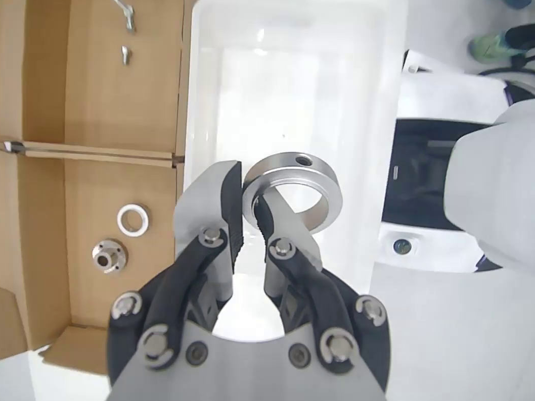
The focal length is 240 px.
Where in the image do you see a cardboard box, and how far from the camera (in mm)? (x=94, y=92), 355 mm
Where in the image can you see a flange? (x=108, y=258)
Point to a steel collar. (x=280, y=170)
